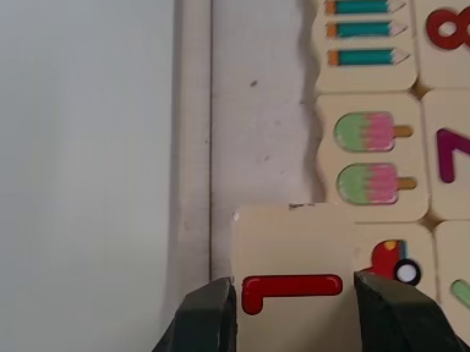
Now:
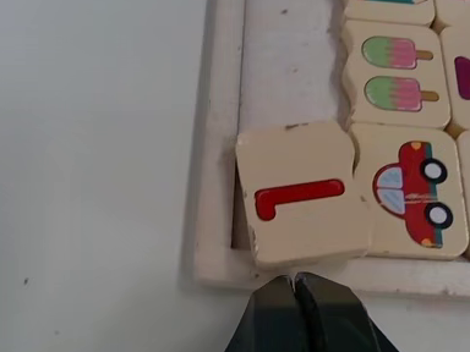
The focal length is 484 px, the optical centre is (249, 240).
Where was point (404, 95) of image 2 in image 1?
[379, 186]
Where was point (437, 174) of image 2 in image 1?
[411, 276]
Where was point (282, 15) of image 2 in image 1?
[251, 88]
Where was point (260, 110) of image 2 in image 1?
[230, 213]
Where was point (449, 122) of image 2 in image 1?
[427, 213]
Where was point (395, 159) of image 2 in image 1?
[368, 263]
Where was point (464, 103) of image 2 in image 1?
[444, 187]
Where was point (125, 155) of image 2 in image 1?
[103, 274]
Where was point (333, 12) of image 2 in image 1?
[306, 78]
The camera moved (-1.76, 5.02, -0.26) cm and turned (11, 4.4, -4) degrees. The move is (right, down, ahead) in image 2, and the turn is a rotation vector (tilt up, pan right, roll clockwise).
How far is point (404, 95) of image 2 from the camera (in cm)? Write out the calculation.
Same point in image 1: (379, 186)
Lens distortion: small
Without the rotation = (379, 186) rotated by (-11, -4.4, 4) degrees = (340, 287)
Disparity in y = 287 - 95 = 192 px
Pixels from centre = 287 - 240 = 47 px
Depth = (focal length * move down - pixels from centre * move ahead) / disparity = (484 * 5.02 - 47 * (-0.26)) / 192 = (2429.68 - (-12.22)) / 192 = 2441.9 / 192 = 12.7 cm
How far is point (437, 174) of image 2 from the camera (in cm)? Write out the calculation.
Same point in image 1: (411, 276)
Lens distortion: small
Without the rotation = (411, 276) rotated by (-11, -4.4, 4) degrees = (369, 380)
Disparity in y = 380 - 174 = 206 px
Pixels from centre = 380 - 240 = 140 px
Depth = (focal length * move down - pixels from centre * move ahead) / disparity = (484 * 5.02 - 140 * (-0.26)) / 206 = (2429.68 - (-36.4)) / 206 = 2466.08 / 206 = 12.0 cm
